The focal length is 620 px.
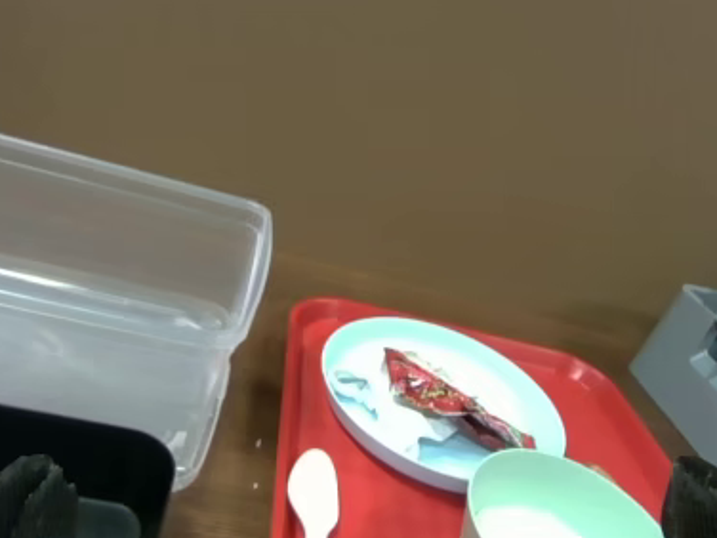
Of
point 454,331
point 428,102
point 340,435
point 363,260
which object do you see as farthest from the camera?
point 363,260

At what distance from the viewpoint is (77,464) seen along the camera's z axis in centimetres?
29.5

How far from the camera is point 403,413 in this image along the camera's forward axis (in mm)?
426

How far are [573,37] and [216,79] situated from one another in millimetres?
325

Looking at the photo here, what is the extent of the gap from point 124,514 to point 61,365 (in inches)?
3.21

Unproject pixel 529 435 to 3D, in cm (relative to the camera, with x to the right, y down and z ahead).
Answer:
(12.4, 12.1, 44.7)

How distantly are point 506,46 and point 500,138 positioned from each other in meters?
0.08

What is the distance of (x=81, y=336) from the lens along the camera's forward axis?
0.27m

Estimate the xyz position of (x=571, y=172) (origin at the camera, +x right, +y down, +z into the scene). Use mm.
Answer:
(213, -96, 615)

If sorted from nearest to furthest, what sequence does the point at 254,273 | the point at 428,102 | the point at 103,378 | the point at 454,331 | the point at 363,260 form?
1. the point at 103,378
2. the point at 254,273
3. the point at 454,331
4. the point at 428,102
5. the point at 363,260

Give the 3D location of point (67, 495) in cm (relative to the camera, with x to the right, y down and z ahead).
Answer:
(-4.5, 3.5, 9.7)

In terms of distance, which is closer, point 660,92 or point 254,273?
point 254,273

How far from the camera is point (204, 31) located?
21.15 inches

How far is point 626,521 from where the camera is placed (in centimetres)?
34.6

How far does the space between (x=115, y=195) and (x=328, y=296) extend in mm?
214

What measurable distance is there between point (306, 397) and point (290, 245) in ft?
0.77

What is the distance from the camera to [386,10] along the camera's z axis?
1.768ft

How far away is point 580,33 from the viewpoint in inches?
21.94

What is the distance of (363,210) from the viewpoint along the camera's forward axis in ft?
2.03

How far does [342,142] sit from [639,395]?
0.37 metres

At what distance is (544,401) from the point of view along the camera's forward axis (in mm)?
476

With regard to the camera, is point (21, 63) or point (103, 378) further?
point (21, 63)
